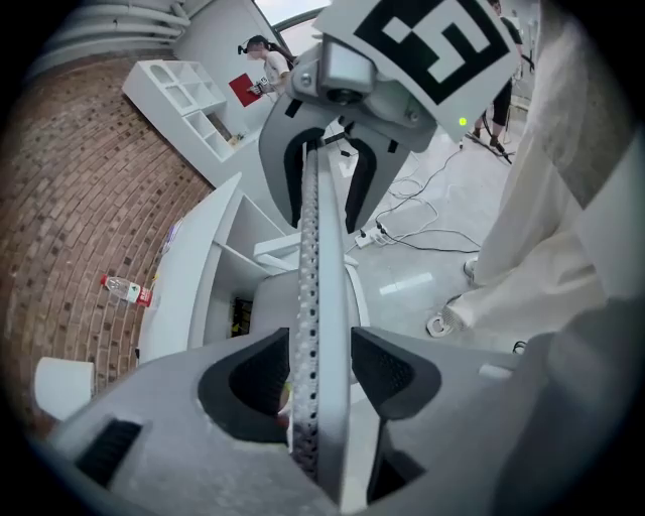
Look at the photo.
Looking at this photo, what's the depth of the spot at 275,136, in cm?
around 8.3 cm
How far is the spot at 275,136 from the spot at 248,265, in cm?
around 62.4 cm
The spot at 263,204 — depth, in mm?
around 1466 mm
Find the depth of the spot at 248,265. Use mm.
around 621 mm
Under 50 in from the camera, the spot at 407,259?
yes
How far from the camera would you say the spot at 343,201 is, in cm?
around 131.5 cm
